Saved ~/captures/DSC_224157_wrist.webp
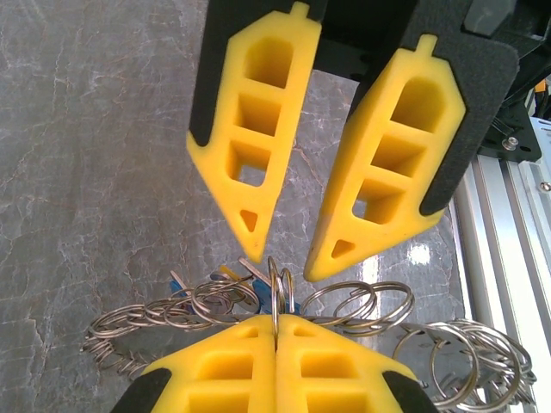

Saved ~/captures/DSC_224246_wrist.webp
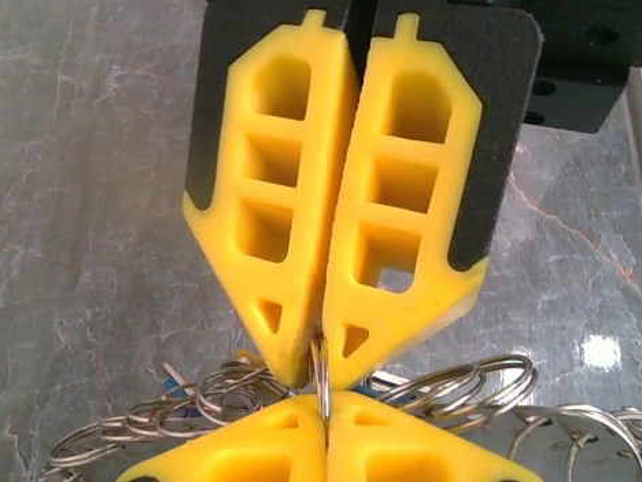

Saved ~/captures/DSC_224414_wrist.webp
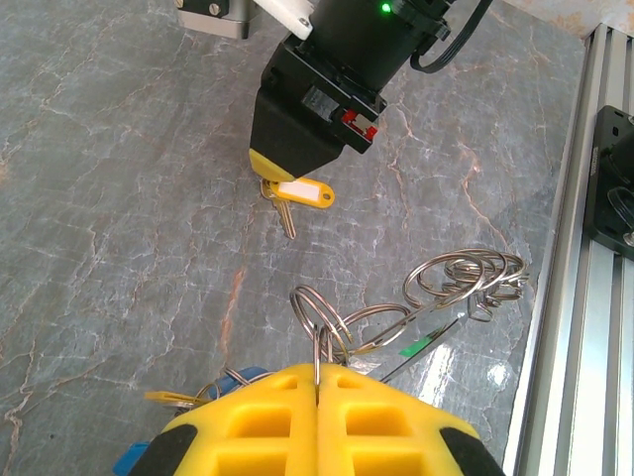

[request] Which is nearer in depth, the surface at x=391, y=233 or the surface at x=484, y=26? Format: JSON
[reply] {"result": "surface at x=391, y=233"}
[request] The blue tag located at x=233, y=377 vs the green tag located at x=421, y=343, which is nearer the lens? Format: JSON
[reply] {"result": "blue tag"}
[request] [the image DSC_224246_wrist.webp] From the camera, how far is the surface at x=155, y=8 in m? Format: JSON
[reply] {"result_m": 0.374}
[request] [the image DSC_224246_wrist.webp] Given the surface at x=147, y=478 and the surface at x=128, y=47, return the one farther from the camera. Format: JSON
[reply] {"result": "surface at x=128, y=47"}
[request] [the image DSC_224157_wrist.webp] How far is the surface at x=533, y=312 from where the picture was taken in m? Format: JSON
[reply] {"result_m": 0.253}
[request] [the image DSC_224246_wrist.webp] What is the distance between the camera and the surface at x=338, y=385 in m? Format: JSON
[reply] {"result_m": 0.094}
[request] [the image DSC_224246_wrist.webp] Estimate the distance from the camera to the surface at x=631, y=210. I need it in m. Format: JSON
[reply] {"result_m": 0.319}
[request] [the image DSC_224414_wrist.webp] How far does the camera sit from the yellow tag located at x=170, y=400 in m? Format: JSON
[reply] {"result_m": 0.202}
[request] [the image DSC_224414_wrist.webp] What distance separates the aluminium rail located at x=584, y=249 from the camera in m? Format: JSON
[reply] {"result_m": 0.326}
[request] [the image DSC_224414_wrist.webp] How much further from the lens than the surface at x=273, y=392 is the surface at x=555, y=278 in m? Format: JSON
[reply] {"result_m": 0.228}
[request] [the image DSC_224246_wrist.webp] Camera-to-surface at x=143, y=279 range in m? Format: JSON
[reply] {"result_m": 0.263}
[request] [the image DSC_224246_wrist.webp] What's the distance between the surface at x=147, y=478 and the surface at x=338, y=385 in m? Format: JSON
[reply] {"result_m": 0.037}
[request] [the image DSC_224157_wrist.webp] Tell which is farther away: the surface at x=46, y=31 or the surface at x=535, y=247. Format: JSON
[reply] {"result": "surface at x=46, y=31"}
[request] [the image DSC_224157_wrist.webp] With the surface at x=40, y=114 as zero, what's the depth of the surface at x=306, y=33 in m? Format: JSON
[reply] {"result_m": -0.206}
